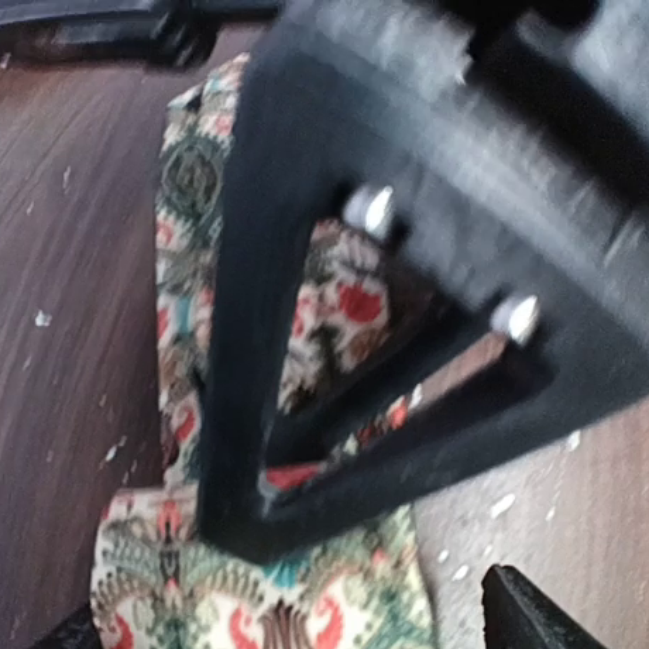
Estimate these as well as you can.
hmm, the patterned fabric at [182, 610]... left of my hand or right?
left
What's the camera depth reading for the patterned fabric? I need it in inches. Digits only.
2.9
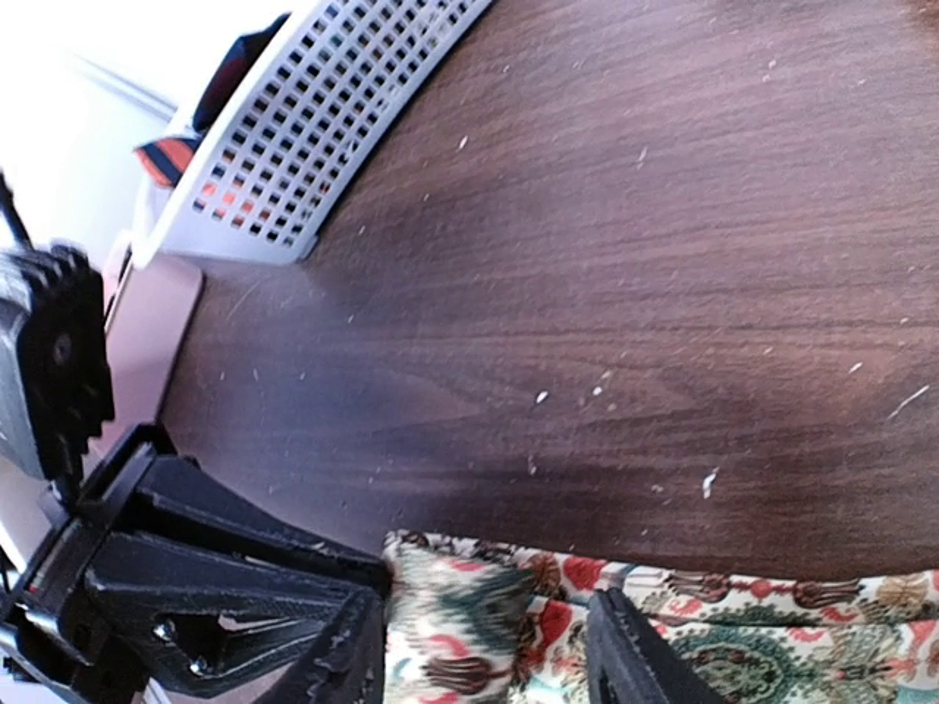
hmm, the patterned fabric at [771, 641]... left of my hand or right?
right
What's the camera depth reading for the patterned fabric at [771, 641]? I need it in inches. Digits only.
3.8
